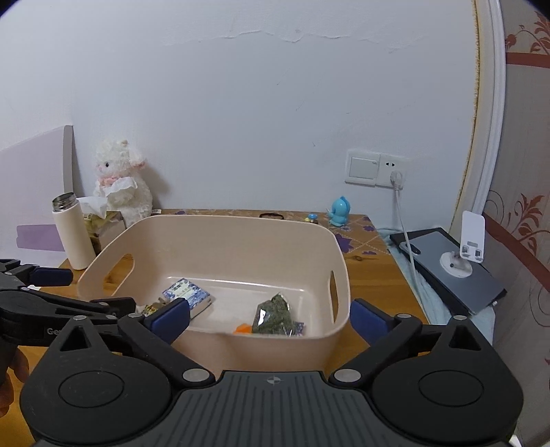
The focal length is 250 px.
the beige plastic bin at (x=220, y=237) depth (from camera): 39cm
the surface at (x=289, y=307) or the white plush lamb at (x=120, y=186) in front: the surface at (x=289, y=307)
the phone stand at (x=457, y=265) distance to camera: 52cm
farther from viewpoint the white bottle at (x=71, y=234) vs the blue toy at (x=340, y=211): the blue toy
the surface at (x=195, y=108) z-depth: 55cm
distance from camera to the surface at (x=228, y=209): 69cm
